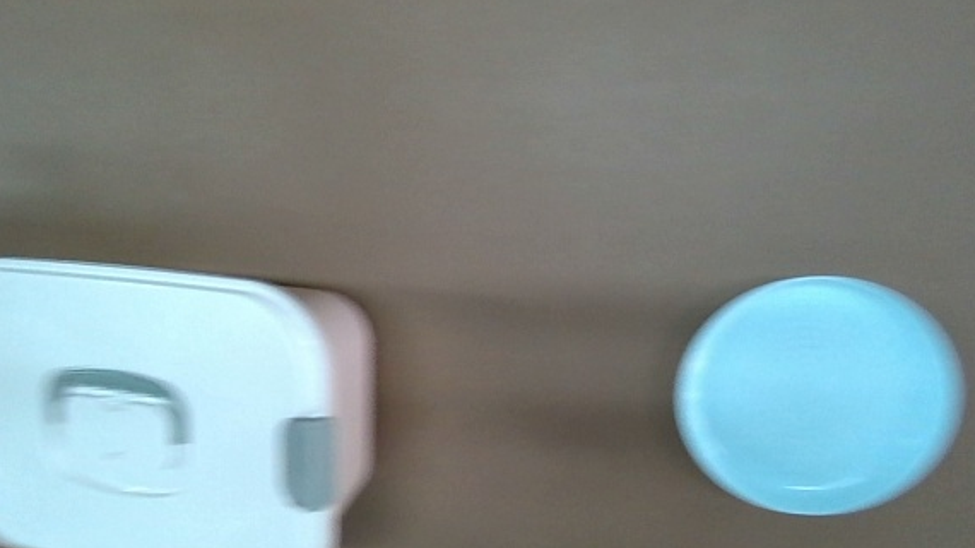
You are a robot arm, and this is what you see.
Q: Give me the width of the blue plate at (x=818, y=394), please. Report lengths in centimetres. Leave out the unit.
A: 20.5
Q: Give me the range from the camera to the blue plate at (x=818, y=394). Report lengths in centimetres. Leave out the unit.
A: 49.8
